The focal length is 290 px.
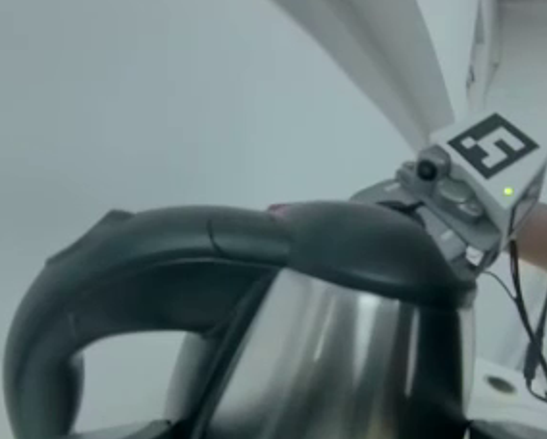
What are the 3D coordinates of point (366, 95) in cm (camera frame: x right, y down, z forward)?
(23.3, -33.3, 72.9)

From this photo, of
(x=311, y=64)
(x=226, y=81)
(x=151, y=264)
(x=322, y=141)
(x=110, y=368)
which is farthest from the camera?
(x=322, y=141)

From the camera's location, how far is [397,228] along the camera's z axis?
71 millimetres

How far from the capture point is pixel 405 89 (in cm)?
88.2

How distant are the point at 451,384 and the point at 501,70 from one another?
2.260 m

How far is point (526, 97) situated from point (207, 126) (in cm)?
199.3

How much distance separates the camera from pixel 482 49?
4.296ft

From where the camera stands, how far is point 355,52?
64.3 centimetres

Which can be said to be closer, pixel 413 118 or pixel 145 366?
pixel 145 366

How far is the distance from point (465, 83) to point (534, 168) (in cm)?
113.3

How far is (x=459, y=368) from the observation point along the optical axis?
0.189 ft

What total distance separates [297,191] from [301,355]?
21.80 inches

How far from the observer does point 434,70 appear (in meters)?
0.703

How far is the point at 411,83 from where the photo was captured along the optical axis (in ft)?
2.764

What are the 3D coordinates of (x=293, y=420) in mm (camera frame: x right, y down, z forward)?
(3, 44, 54)

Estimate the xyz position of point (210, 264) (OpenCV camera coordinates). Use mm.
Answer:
(-17, 12, 78)

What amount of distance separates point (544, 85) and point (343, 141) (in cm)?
172.2

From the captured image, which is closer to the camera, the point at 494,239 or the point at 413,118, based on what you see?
the point at 494,239

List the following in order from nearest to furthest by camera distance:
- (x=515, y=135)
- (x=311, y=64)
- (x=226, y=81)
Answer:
(x=515, y=135), (x=226, y=81), (x=311, y=64)

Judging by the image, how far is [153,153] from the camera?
1.206ft

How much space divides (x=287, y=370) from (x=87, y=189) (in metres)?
0.343

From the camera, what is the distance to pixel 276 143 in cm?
52.8

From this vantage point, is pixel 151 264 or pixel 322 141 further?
pixel 322 141
